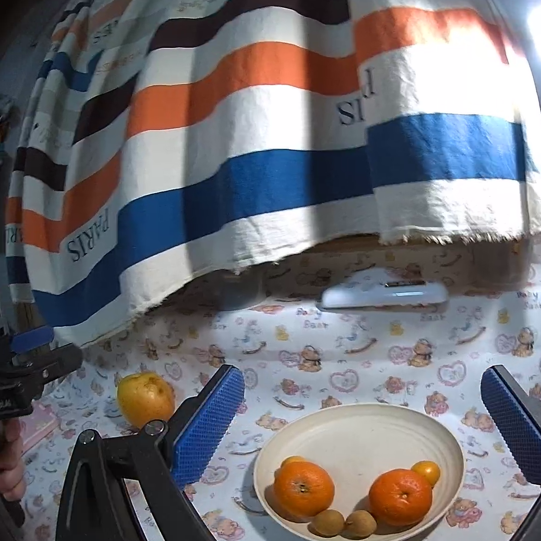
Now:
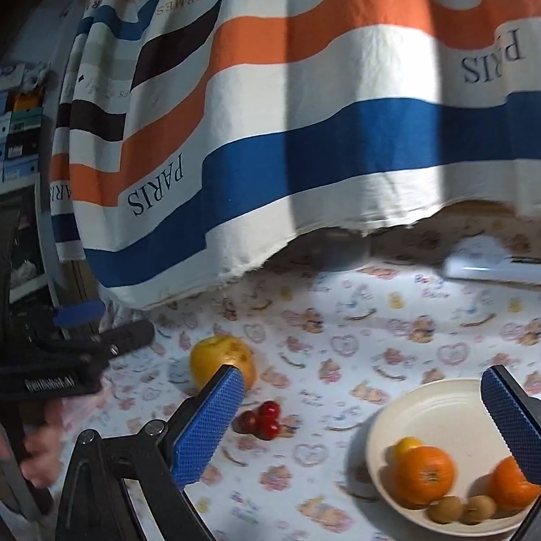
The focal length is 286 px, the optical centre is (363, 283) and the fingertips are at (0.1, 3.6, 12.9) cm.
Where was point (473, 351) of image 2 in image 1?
[363, 377]
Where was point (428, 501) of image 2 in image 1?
[308, 514]
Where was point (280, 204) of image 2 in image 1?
[178, 250]
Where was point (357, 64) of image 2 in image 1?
[231, 125]
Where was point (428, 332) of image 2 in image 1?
[316, 361]
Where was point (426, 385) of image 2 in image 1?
[319, 411]
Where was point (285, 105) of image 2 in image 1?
[183, 164]
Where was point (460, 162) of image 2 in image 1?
[333, 201]
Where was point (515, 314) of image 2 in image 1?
[399, 336]
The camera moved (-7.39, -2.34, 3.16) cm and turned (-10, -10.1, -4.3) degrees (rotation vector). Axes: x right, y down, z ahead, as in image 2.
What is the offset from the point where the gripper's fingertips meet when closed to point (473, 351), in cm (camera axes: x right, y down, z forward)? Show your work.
In image 1: (363, 377)
Lens distortion: too large to triangulate
Depth ≈ 30.9 cm
Right of the camera ≈ 12.9 cm
Down from the camera ≈ 7.9 cm
From the fingertips = (right, down, depth) - fingertips = (12.9, 7.9, 30.9) - (0.1, 3.6, 12.9) = (12.8, 4.3, 18.0) cm
Between the fingers? no
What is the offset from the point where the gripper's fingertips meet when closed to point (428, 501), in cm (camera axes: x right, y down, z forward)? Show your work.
In image 1: (308, 514)
Lens distortion: too large to triangulate
Depth ≈ 16.7 cm
Right of the camera ≈ 5.0 cm
Down from the camera ≈ 16.6 cm
From the fingertips = (right, down, depth) - fingertips = (5.0, 16.6, 16.7) - (0.1, 3.6, 12.9) = (4.9, 13.0, 3.8) cm
Between the fingers? no
